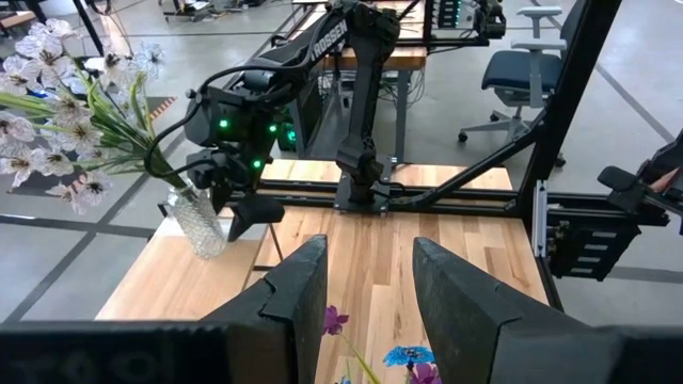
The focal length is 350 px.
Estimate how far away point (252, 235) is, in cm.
58.4
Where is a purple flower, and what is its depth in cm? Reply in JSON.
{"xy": [335, 319], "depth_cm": 60.8}
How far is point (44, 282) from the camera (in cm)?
176.6
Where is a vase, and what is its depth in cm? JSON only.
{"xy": [193, 212], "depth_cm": 50.7}
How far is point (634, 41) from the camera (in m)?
3.741
